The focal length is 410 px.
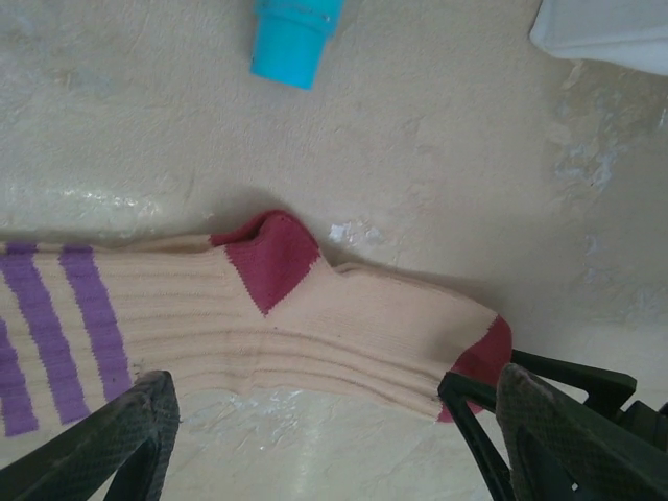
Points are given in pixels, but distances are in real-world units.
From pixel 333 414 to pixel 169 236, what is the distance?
14.6cm

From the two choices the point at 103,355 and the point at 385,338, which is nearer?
the point at 103,355

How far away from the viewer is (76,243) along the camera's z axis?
0.575 ft

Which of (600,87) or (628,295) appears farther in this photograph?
(628,295)

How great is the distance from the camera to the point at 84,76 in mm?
155

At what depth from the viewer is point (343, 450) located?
0.261 m

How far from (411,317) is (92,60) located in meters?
0.190

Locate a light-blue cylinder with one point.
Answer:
(297,37)

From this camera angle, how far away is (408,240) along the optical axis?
21.6 cm

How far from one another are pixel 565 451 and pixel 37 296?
19.5 centimetres

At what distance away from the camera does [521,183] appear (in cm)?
22.0

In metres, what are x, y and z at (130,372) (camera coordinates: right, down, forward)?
(-0.097, 0.060, 0.196)

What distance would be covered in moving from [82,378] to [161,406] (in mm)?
138

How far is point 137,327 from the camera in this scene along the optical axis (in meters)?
0.187

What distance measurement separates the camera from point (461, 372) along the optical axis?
9.33 inches

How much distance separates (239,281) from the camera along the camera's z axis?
18.4 cm

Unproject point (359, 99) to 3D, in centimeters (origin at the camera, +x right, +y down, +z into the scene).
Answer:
(1.3, -6.7, 18.4)
